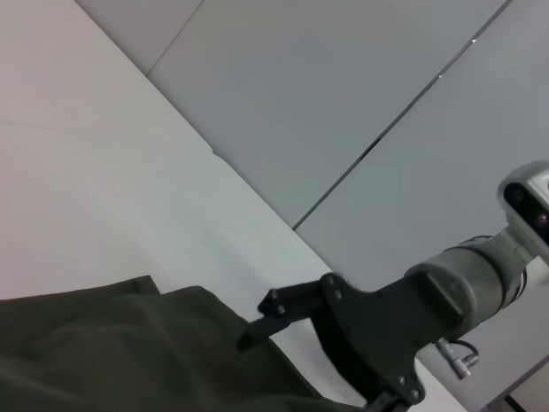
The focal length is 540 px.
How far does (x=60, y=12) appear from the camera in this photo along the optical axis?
87.7 centimetres

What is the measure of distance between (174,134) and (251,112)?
5.35 inches

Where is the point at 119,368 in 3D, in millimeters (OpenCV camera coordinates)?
(-96, 101, 338)

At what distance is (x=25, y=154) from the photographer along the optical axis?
0.469 meters

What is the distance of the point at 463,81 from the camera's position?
0.759 metres

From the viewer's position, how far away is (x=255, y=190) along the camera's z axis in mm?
876

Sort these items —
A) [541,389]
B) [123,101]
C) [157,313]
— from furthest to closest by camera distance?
[541,389] → [123,101] → [157,313]

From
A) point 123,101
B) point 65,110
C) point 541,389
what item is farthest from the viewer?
point 541,389

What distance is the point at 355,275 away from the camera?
2.707 feet

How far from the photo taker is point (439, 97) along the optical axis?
2.528 feet

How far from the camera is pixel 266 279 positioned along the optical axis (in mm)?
627

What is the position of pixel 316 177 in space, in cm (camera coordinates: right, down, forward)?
(6.5, -4.4, 83.8)

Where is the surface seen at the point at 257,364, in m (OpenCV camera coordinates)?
(-0.014, 0.131, 0.446)

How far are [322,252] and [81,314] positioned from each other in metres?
0.521

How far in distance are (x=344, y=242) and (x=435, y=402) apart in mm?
254

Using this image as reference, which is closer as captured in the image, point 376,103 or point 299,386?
point 299,386

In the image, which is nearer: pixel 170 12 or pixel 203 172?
pixel 203 172

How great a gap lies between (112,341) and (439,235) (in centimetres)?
55.1

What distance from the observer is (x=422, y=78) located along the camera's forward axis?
777 millimetres

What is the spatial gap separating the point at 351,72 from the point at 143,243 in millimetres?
461

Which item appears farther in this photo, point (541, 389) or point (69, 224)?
point (541, 389)

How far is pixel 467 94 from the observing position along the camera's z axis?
2.484ft

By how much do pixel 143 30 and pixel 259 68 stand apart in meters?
0.233
